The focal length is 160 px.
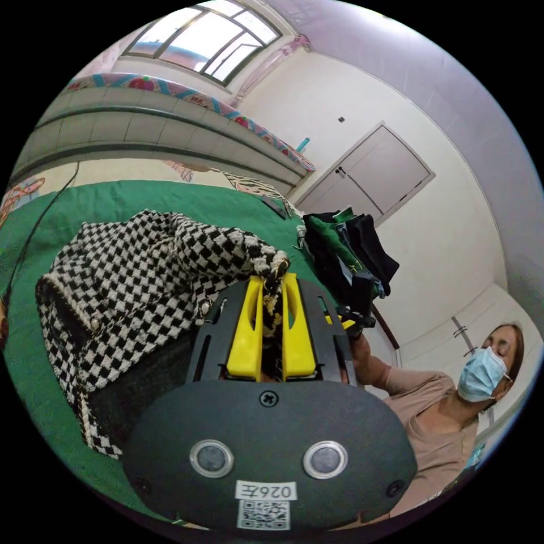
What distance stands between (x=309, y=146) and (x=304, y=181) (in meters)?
0.67

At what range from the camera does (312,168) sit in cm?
225.4

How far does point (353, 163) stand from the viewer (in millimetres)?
1967

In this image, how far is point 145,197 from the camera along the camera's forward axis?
0.36 metres

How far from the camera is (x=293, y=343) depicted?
7.3cm

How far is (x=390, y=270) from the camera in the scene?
2.449 feet

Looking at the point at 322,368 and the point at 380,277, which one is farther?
the point at 380,277

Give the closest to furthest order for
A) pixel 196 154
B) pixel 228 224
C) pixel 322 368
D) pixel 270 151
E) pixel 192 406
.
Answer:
pixel 192 406
pixel 322 368
pixel 228 224
pixel 196 154
pixel 270 151

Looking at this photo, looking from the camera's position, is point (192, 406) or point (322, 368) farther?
point (322, 368)

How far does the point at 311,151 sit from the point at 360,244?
250.6 centimetres

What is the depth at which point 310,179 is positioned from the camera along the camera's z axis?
7.849 feet

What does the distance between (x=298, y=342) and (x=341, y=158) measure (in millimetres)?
2963

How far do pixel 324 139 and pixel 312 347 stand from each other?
10.382 feet

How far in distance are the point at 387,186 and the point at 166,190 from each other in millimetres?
2785

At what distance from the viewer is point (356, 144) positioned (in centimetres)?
181.4

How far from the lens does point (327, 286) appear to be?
81.0 cm

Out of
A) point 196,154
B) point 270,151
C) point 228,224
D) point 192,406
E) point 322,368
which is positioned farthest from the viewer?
point 270,151

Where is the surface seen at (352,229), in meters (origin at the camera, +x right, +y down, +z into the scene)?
(0.383, -0.230, 0.696)

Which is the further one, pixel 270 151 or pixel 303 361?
pixel 270 151

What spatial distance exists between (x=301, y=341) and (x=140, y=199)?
56.5cm

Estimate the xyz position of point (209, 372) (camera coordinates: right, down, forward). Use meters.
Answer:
(-0.028, 0.042, 0.060)

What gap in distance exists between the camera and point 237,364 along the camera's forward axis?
0.212 ft

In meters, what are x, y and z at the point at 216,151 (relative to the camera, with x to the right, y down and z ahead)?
(-0.497, -1.089, 1.073)
